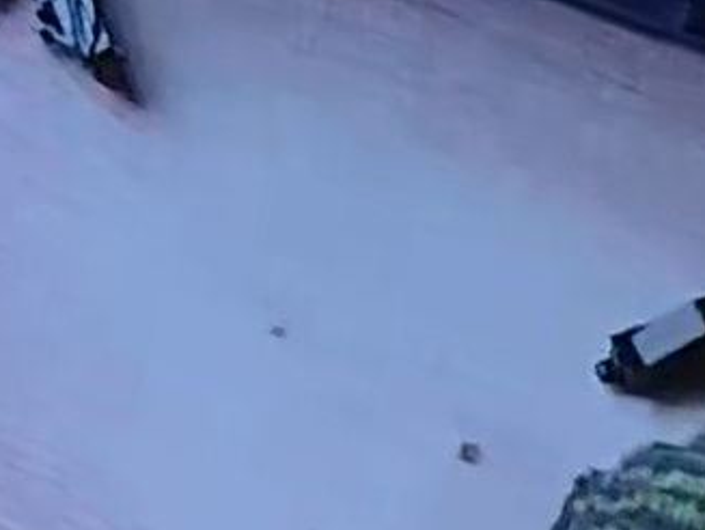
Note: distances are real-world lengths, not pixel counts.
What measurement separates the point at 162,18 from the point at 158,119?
0.117ft

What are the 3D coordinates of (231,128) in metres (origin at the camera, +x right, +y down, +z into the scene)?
(-0.037, -0.042, 0.456)

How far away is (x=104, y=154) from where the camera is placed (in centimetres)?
46.2

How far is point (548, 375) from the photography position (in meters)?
0.414

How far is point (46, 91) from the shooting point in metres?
0.474

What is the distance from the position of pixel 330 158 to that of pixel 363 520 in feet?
0.380

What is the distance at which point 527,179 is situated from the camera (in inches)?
17.84

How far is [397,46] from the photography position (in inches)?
18.76

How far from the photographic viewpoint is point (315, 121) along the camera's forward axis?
1.500ft

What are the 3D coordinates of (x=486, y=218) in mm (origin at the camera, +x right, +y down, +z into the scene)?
(40, -14, 444)

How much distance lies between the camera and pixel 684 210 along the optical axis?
447 mm

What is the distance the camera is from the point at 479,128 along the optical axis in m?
0.463

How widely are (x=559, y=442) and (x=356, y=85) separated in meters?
0.134

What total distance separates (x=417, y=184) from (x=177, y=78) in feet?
0.273

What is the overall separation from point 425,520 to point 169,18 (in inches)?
7.32

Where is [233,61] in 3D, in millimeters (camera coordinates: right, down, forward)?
(-37, -64, 468)

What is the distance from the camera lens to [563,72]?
47.4 centimetres
